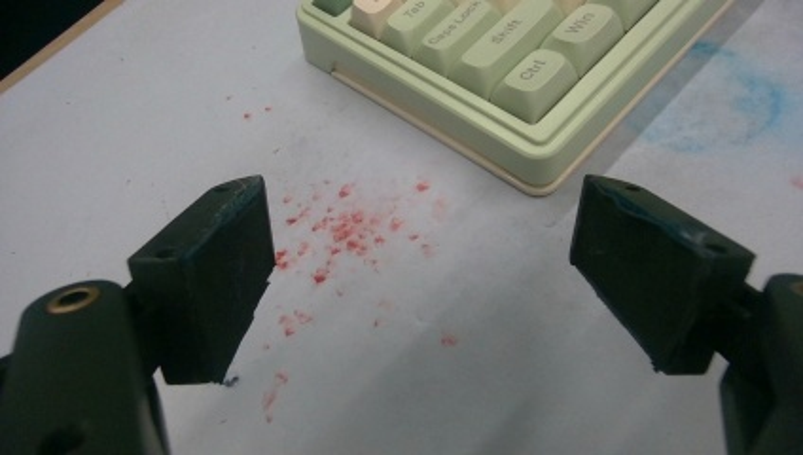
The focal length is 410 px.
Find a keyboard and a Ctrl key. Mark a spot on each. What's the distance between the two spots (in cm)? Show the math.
Keyboard: pixel (517, 76), depth: about 12.8 cm
Ctrl key: pixel (542, 78), depth: about 12.4 cm
Gap across the image: about 0.7 cm
Depth gap = 12.8 - 12.4 = 0.4 cm
Straight-line distance = sqrt(gap across the image^2 + depth gap^2) = sqrt(0.7^2 + 0.4^2) = 0.8 cm
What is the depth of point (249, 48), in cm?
23.9
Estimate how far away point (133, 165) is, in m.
0.217
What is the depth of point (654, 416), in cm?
10.1
